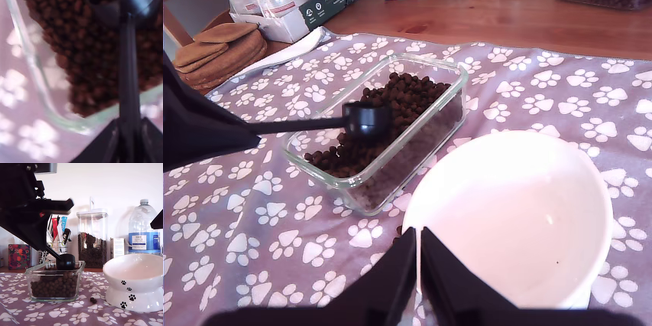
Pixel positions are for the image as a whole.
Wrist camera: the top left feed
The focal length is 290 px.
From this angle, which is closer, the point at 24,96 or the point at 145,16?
the point at 145,16

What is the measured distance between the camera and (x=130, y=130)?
0.11 metres

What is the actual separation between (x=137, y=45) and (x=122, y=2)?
0.04 metres

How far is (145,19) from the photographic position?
0.18 metres

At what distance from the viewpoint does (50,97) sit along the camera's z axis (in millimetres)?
199

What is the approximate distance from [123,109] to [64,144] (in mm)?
136

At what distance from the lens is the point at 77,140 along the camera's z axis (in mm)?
246

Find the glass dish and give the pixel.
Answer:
[64,74]

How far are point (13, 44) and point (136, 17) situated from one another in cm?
15.1

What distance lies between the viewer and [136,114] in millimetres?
120

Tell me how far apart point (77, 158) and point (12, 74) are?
7.67 inches

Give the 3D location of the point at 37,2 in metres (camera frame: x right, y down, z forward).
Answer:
(-0.035, -0.063, 0.238)

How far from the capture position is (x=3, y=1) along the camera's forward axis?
302 millimetres

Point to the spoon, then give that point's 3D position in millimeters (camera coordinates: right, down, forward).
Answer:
(125, 2), at (25, -46, 165)

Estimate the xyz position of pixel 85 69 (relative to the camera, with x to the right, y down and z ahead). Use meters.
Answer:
(0.003, -0.009, 0.232)

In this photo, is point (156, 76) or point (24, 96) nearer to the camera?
point (156, 76)

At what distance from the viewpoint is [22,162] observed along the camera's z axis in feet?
0.83

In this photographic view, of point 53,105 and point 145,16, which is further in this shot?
point 53,105

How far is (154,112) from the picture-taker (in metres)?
0.23
